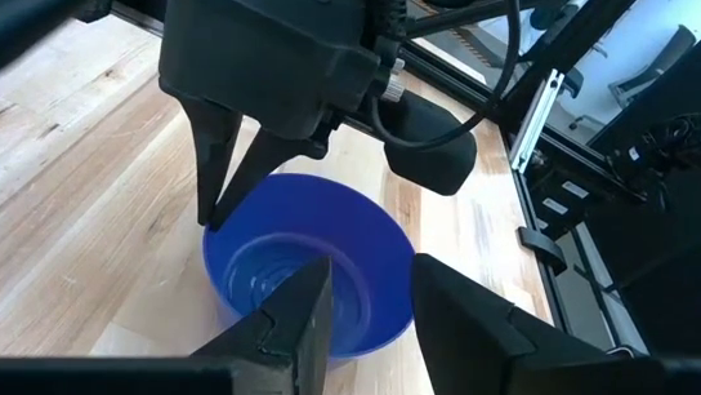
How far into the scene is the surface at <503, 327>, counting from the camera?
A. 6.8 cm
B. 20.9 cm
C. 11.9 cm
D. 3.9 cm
A
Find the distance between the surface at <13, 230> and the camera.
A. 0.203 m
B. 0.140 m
A
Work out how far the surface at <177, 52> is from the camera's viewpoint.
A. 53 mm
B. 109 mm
B
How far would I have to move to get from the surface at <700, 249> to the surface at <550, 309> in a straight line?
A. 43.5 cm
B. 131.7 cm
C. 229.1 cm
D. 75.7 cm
C
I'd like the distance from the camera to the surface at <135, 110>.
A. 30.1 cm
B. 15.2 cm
A
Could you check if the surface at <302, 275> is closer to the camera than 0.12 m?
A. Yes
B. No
A
